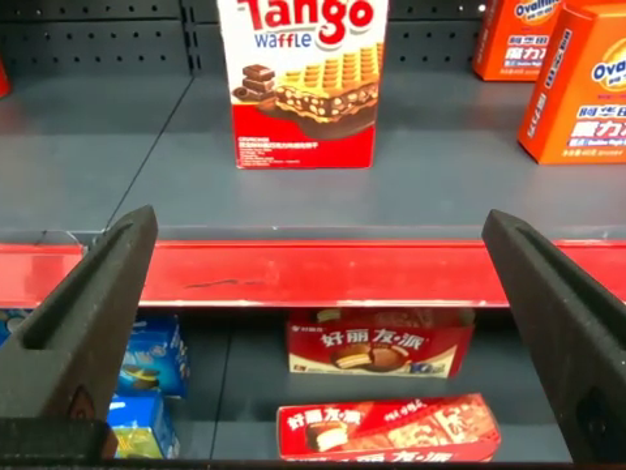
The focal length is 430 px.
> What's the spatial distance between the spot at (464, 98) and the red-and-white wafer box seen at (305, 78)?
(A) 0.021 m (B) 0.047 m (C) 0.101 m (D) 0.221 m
D
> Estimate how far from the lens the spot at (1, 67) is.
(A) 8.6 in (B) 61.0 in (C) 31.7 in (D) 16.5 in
D
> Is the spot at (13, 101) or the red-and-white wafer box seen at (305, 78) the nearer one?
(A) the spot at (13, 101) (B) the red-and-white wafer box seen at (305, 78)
B
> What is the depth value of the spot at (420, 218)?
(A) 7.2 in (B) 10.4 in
B
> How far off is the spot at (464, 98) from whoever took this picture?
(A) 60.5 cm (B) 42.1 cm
B
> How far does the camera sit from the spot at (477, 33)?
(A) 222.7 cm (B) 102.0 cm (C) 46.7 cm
C
